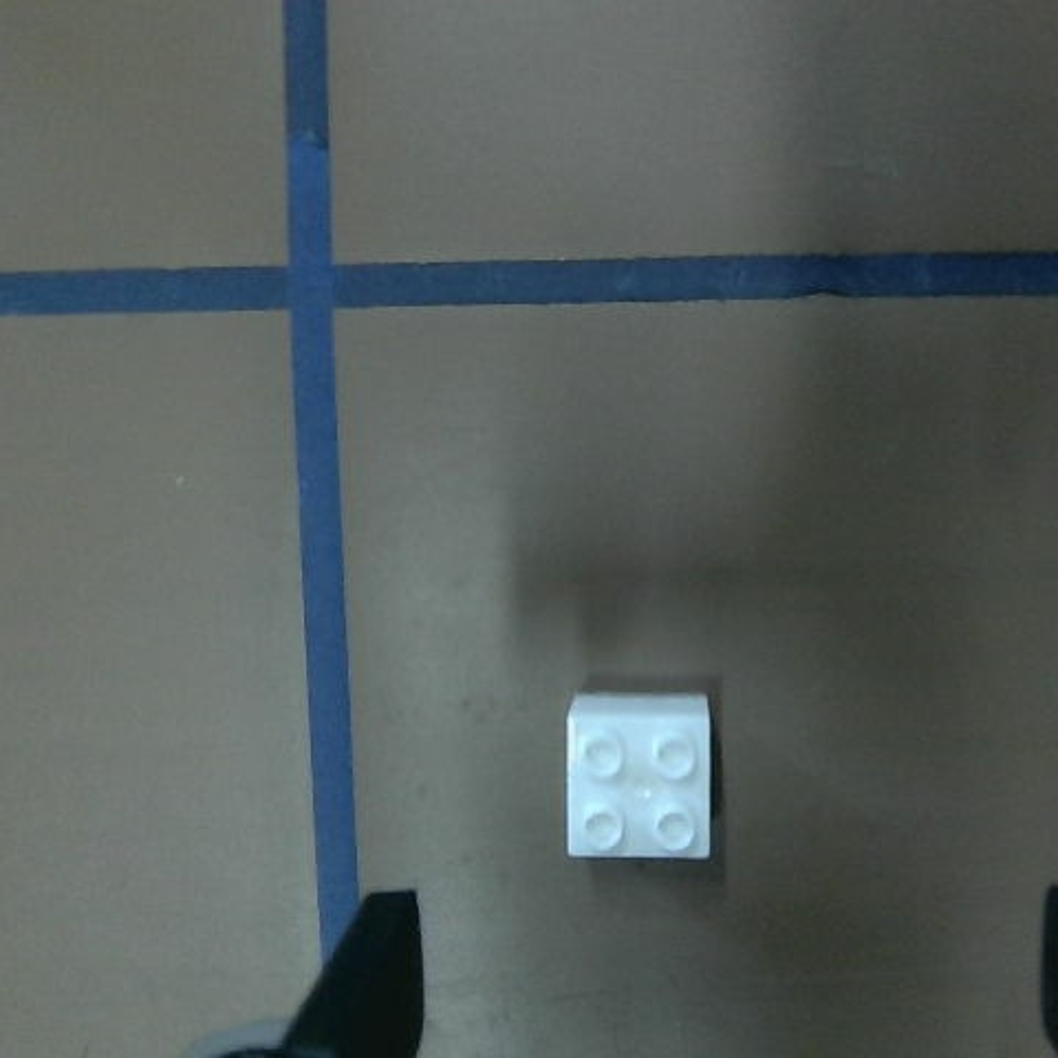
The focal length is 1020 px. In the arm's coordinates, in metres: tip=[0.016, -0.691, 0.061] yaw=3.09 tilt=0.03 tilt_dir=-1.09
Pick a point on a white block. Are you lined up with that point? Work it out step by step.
White block: at (640, 748)
Going straight down, the gripper lands at: (720, 776)
Offset right in the image ≈ -0.017 m
Offset up in the image ≈ 0.006 m
Image right, in the arm's axes = (cos(yaw), sin(yaw)) = (cos(3.09), sin(3.09)) = (-0.999, 0.052)
Image up, in the arm's axes = (-sin(yaw), cos(yaw)) = (-0.052, -0.999)
Move = offset right · image right + offset up · image up = -0.017 · (-0.999, 0.052) + 0.006 · (-0.052, -0.999) = (0.017, -0.007) m
Target = tip + move = (0.016, -0.691) + (0.017, -0.007) = (0.033, -0.698) m
Distance to move = √(0.017² + (-0.007)²) = 0.018 m
Lined up (within 0.02 m)? 0.018 < 0.02, so yes
